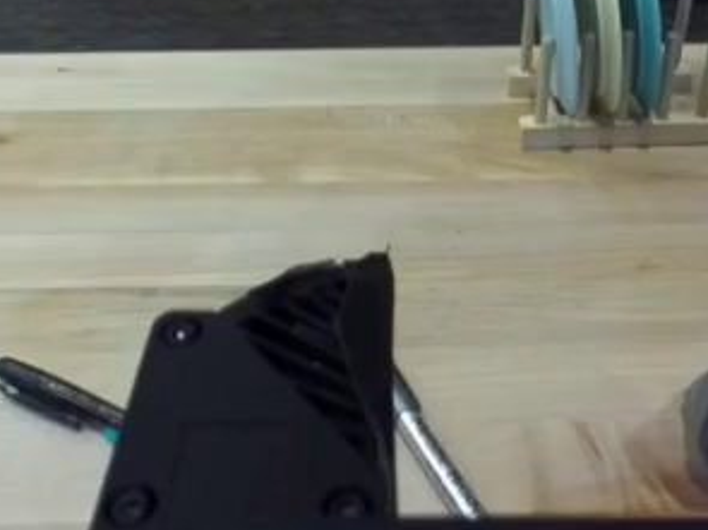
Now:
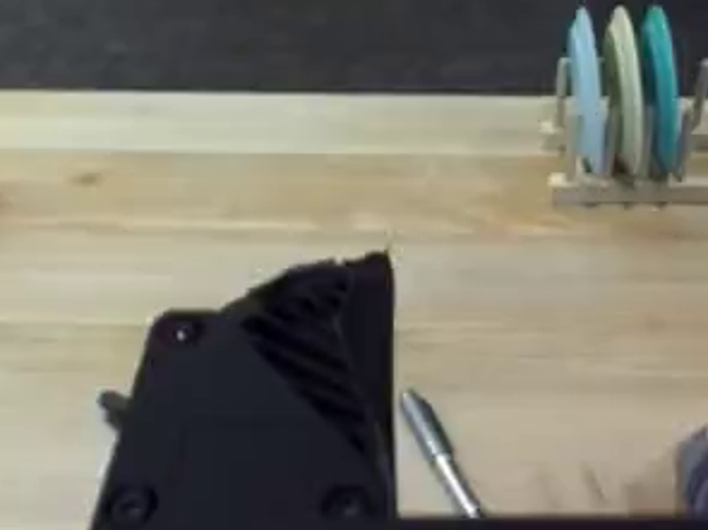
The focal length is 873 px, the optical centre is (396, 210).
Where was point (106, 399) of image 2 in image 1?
[4, 367]
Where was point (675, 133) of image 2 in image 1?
[657, 65]
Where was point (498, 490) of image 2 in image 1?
[474, 450]
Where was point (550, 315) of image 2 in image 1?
[526, 261]
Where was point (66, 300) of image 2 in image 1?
out of view
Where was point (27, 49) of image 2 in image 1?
out of view
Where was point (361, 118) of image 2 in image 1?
[308, 72]
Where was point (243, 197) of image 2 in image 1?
[175, 153]
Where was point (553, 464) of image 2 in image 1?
[538, 420]
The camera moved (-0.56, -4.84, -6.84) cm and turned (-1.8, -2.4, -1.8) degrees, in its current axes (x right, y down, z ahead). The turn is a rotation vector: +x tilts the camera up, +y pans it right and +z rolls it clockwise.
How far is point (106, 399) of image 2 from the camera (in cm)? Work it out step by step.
Same point in image 1: (4, 367)
Lens distortion: small
Corrected for the turn = (4, 367) rotated by (1.8, 2.4, 1.8) degrees = (45, 325)
Disparity in y = 325 - 399 = -74 px
Pixels from centre = 325 - 210 = 115 px
Depth = (focal length * move down - pixels from centre * move ahead) / disparity = (873 * (-4.84) - 115 * (-6.84)) / (-74) = (-4225.32 - (-786.6)) / (-74) = -3438.72 / (-74) = 46.5 cm
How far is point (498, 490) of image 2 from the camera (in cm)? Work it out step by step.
Same point in image 1: (474, 450)
Lens distortion: small
Corrected for the turn = (474, 450) rotated by (1.8, 2.4, 1.8) degrees = (503, 425)
Disparity in y = 425 - 490 = -65 px
Pixels from centre = 425 - 210 = 215 px
Depth = (focal length * move down - pixels from centre * move ahead) / disparity = (873 * (-4.84) - 215 * (-6.84)) / (-65) = (-4225.32 - (-1470.6)) / (-65) = -2754.72 / (-65) = 42.4 cm
